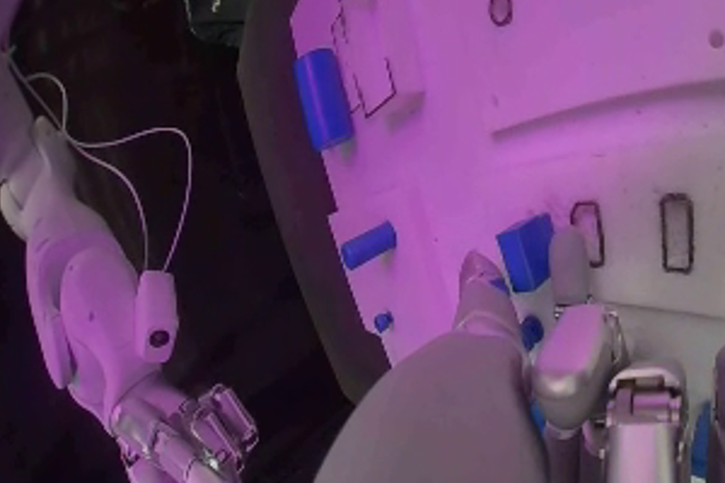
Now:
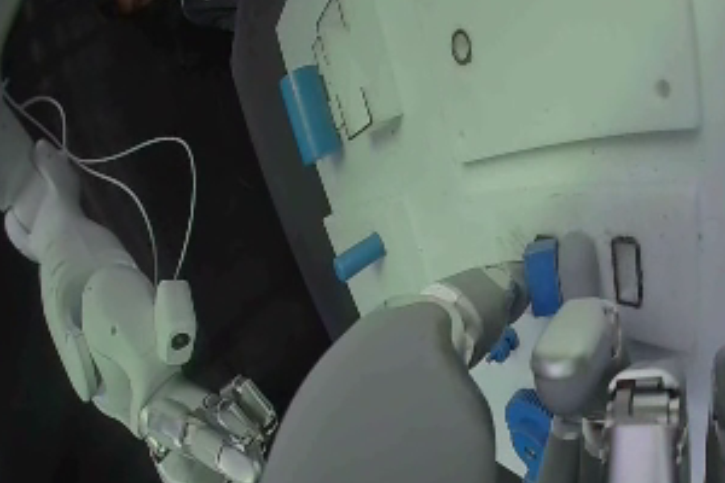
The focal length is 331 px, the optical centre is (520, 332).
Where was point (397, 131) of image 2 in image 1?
[418, 110]
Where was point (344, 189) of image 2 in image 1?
[353, 179]
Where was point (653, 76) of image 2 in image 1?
[707, 27]
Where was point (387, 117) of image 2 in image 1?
[411, 90]
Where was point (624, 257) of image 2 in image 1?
[674, 216]
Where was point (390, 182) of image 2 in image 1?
[406, 166]
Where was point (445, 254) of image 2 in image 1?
[465, 241]
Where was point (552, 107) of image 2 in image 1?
[600, 61]
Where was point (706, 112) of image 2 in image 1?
out of view
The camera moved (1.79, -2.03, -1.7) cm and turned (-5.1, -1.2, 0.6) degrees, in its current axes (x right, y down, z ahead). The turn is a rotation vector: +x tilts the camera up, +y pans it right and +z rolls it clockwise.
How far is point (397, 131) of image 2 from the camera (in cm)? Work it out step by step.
Same point in image 1: (418, 110)
Lens distortion: too large to triangulate
Depth ≈ 17.9 cm
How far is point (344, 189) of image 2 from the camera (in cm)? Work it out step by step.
Same point in image 1: (353, 179)
Lens distortion: too large to triangulate
Depth ≈ 25.6 cm
